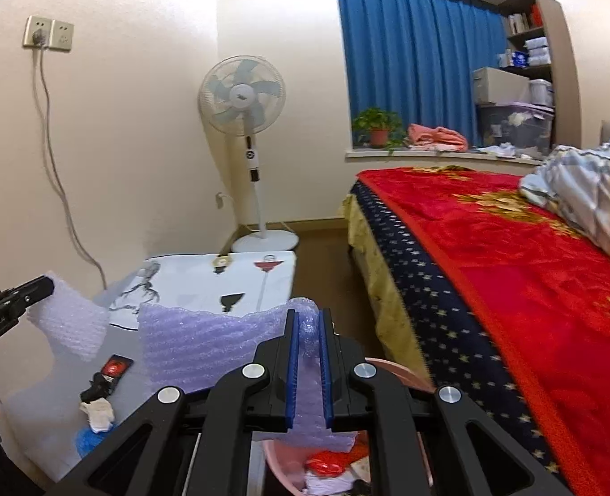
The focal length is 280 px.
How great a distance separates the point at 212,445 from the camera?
1.81 inches

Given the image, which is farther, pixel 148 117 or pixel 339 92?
pixel 339 92

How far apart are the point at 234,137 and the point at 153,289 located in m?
1.258

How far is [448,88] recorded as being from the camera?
1917 mm

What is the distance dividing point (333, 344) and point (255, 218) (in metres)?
1.764

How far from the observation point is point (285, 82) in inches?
57.60

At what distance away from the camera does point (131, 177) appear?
2.351 ft

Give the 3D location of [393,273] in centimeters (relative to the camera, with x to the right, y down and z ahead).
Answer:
(18.4, 5.3, 54.9)

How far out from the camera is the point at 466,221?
0.493m

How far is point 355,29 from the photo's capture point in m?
1.777

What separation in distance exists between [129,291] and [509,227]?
0.949 meters

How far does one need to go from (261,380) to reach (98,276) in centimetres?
71.1

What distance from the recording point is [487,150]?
1.686 metres

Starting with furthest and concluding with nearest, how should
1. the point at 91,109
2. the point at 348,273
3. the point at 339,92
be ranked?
the point at 339,92 > the point at 348,273 > the point at 91,109

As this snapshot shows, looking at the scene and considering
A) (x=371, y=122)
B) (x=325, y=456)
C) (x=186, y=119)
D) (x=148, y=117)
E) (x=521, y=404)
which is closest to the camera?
(x=521, y=404)

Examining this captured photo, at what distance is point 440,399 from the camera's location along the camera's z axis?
0.191 ft

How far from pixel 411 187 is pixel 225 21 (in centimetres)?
161.6

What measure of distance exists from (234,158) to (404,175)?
3.557 feet

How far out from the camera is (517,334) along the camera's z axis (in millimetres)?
222

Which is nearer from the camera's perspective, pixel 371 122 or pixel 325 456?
pixel 325 456

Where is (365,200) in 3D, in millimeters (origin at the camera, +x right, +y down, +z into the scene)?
(203, -162, 908)

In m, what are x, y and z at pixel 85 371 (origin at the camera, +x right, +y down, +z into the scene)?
(-0.425, 0.236, 0.364)

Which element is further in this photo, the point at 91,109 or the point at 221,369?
the point at 91,109
